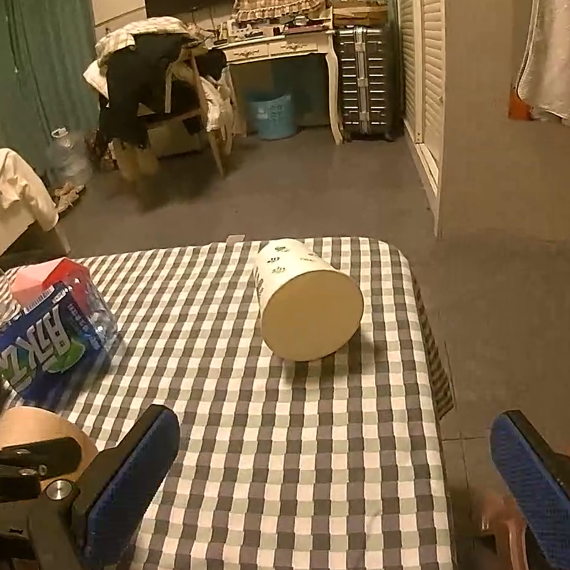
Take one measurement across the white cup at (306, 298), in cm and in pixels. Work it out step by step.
Physical span ≈ 6.9 cm
Edges: (259, 304), (360, 292)
Apparent span = sqrt((360 - 259)^2 + (304 - 292)^2) = 102 px
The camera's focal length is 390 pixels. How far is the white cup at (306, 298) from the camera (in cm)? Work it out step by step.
Depth = focal length * physical span / apparent span = 390 * 6.9 / 102 = 26.4 cm
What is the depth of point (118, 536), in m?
0.063
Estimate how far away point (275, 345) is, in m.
0.260
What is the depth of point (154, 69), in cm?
123.8
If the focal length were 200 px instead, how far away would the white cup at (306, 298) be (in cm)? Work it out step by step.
Depth = focal length * physical span / apparent span = 200 * 6.9 / 102 = 13.5 cm
